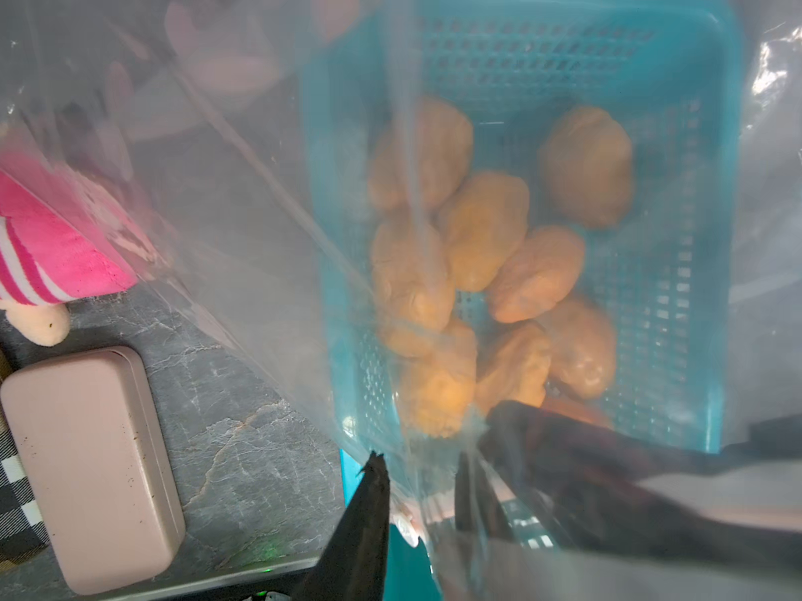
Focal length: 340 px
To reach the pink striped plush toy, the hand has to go left.
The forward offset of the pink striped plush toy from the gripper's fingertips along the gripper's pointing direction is 4.6 inches.
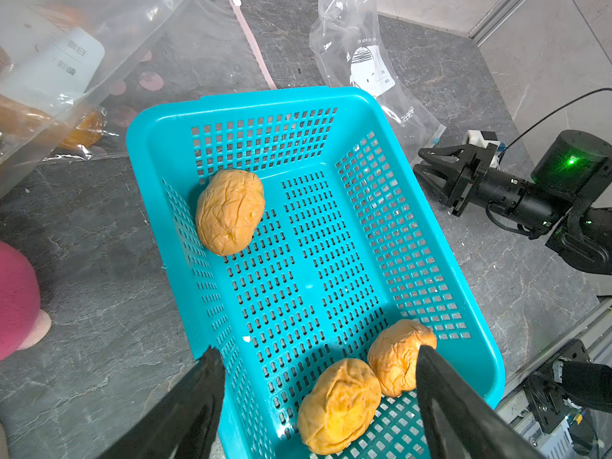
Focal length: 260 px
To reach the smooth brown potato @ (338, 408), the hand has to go right.
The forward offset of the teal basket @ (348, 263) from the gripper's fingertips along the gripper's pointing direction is 8.9 inches.
